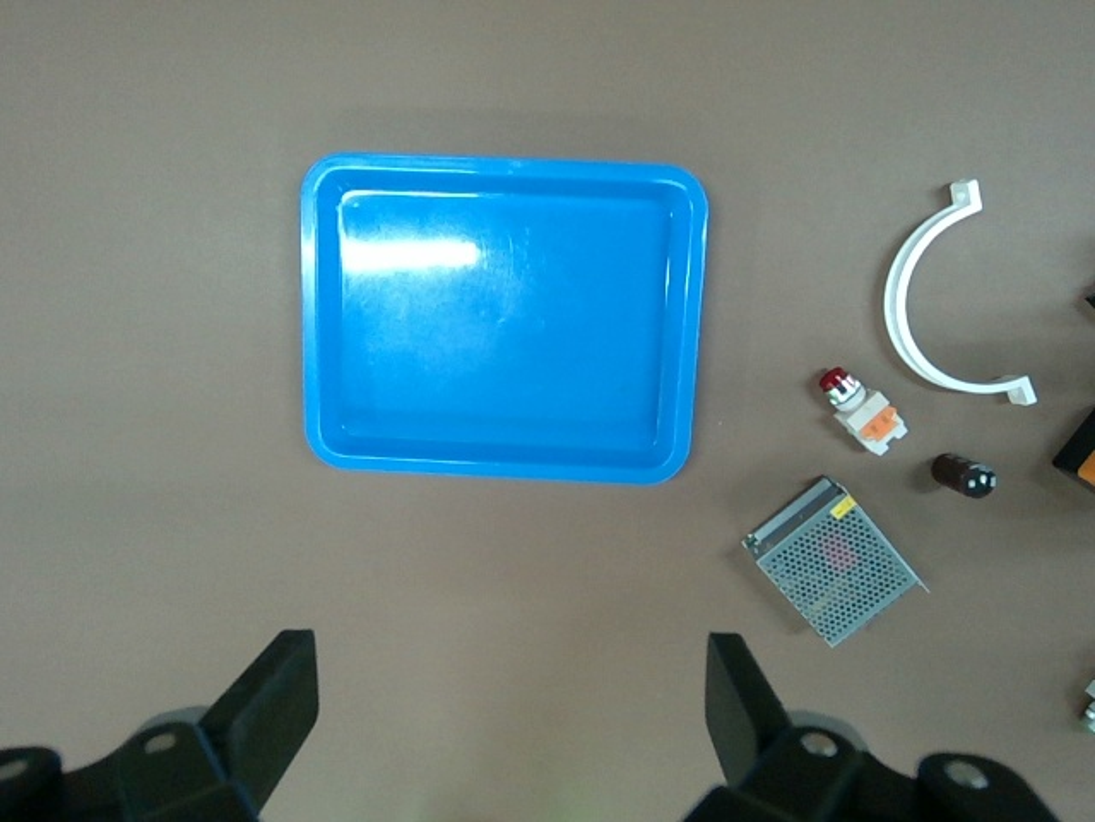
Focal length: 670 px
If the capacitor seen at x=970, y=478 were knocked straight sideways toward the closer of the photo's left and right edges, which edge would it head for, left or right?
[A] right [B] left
[A] right
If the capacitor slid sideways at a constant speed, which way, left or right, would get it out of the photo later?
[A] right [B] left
[B] left
